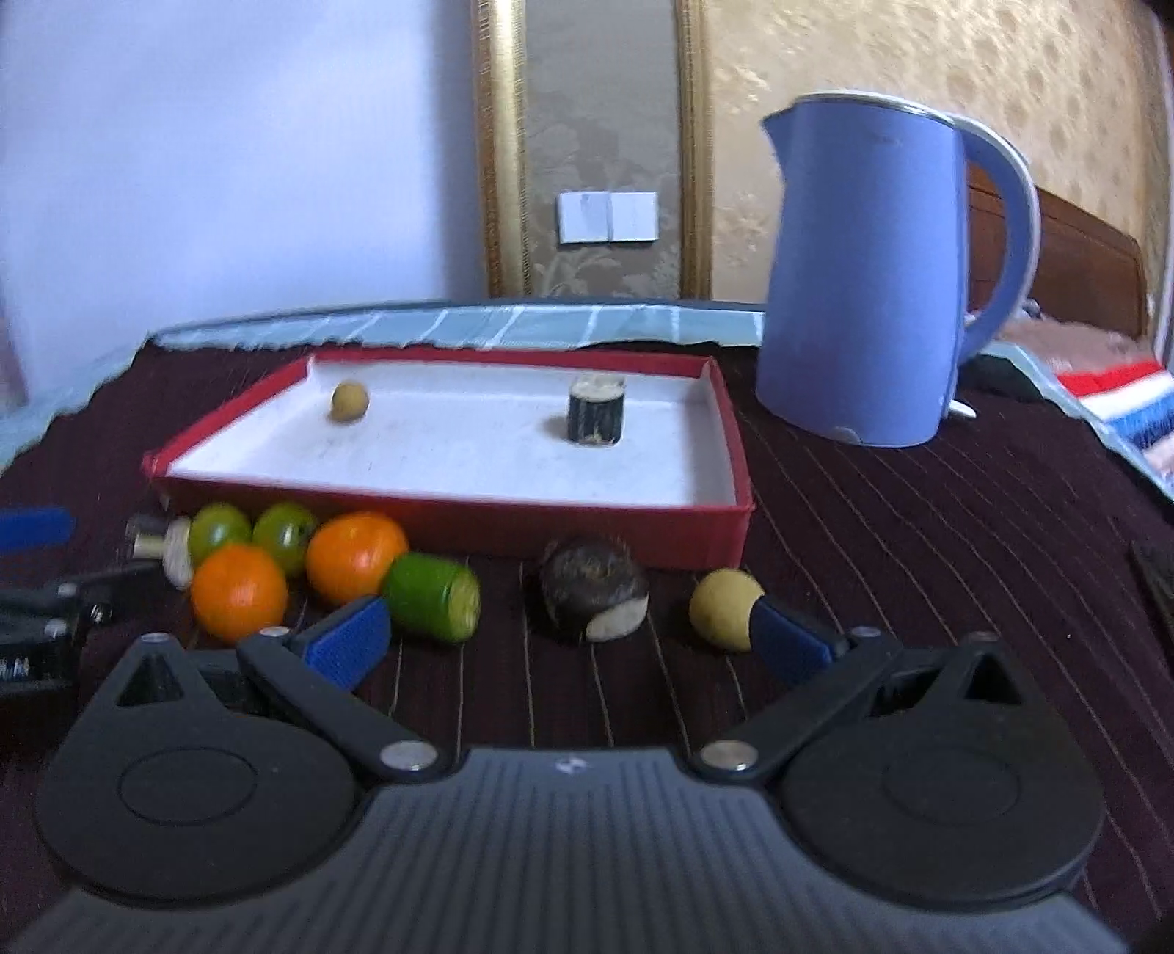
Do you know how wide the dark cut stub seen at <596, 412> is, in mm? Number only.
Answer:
33
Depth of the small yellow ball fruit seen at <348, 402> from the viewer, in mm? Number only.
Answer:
357
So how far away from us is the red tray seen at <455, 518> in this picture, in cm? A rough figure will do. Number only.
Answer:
22
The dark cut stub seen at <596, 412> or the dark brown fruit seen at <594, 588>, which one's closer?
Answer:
dark brown fruit
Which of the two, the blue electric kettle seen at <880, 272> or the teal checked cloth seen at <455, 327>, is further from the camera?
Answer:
teal checked cloth
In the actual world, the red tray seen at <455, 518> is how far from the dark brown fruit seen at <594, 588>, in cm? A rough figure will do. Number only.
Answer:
7
